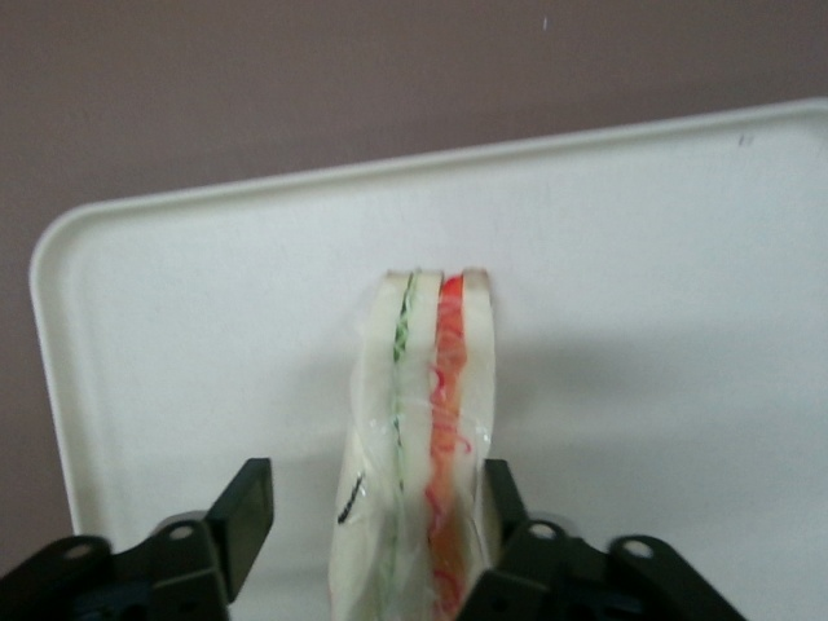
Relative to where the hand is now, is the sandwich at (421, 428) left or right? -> right
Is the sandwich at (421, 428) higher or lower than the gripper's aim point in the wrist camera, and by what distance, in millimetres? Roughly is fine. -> up by 11 mm
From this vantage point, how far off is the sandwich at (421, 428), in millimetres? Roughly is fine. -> about 177 mm
